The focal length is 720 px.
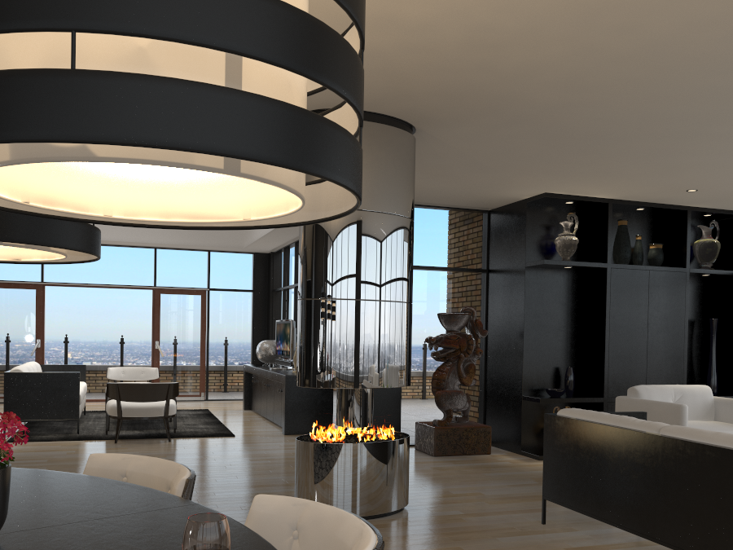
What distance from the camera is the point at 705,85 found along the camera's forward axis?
431 cm

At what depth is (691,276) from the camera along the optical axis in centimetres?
844

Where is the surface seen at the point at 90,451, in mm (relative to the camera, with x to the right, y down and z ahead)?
(-2851, 1813, 7269)

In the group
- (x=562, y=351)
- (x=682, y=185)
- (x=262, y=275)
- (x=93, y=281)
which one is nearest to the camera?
(x=682, y=185)

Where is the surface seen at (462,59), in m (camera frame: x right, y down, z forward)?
(0.51, -1.15, 3.99)

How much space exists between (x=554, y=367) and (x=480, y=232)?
5.98ft

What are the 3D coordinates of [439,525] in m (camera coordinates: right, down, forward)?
(0.48, 1.65, 4.61)

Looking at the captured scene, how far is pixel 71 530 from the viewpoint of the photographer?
65.5 inches

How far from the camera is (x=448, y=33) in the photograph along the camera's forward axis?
12.0ft

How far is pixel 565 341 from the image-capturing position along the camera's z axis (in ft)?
25.7

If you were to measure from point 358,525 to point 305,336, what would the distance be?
316cm

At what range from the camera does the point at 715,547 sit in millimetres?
3348

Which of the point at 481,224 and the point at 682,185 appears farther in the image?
the point at 481,224

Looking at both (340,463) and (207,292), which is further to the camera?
(207,292)

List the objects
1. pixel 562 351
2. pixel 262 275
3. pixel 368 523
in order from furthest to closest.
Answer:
pixel 262 275 → pixel 562 351 → pixel 368 523

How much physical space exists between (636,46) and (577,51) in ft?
0.93

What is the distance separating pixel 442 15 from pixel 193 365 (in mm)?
10378

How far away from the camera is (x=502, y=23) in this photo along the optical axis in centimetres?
354

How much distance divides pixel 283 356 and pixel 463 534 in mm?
6145

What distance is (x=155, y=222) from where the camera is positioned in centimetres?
117

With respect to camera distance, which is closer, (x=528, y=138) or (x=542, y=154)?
(x=528, y=138)

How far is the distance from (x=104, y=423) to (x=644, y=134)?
7400 millimetres

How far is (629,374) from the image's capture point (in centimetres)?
765
